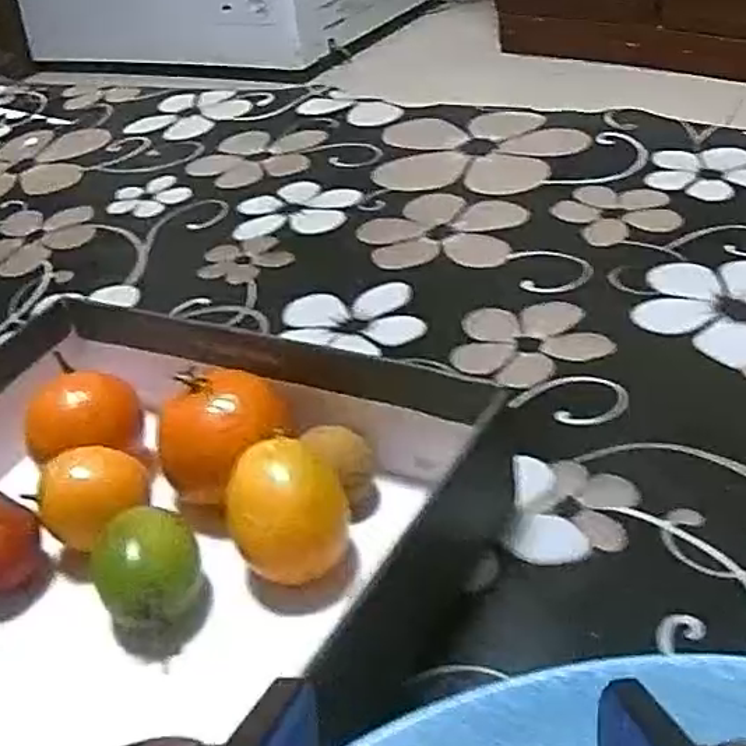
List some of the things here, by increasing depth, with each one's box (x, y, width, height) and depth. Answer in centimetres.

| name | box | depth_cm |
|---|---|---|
| green tomato | [88, 506, 116, 121] | 26.1 |
| orange tomato | [226, 439, 123, 148] | 26.6 |
| orange tomato | [38, 446, 113, 107] | 28.1 |
| orange tomato | [156, 369, 133, 135] | 28.8 |
| orange tomato | [24, 372, 120, 93] | 30.1 |

